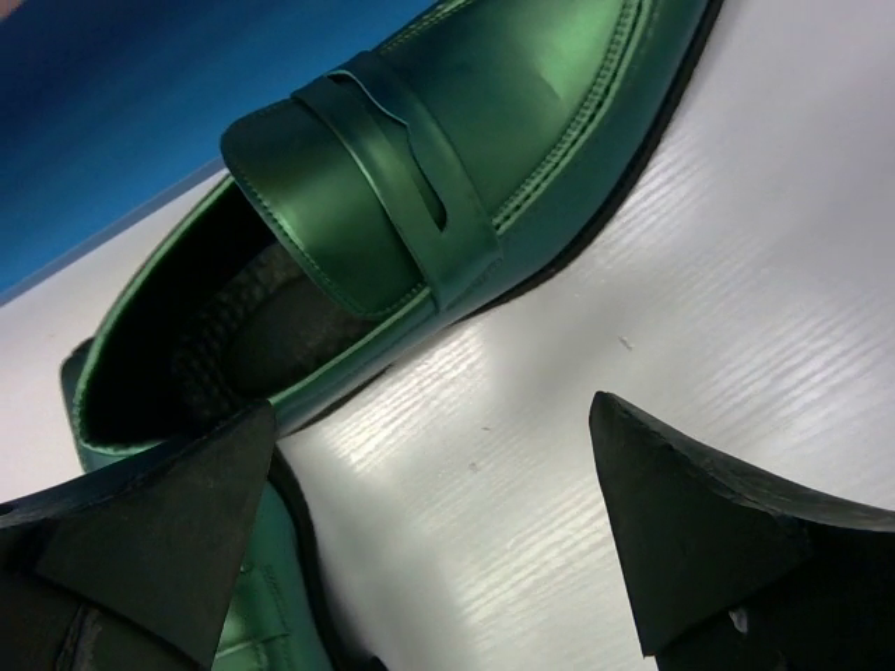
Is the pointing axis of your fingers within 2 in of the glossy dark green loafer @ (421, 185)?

Yes.

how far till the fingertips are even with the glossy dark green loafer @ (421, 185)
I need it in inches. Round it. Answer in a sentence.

Counting only the direction the gripper points, the glossy dark green loafer @ (421, 185) is ahead of the jaw tips by 3 in.

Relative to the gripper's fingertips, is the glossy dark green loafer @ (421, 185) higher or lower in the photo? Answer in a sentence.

In the photo, the glossy dark green loafer @ (421, 185) appears higher than the gripper's fingertips.

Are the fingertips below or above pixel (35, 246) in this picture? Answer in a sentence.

The fingertips appear below pixel (35, 246) in the picture.

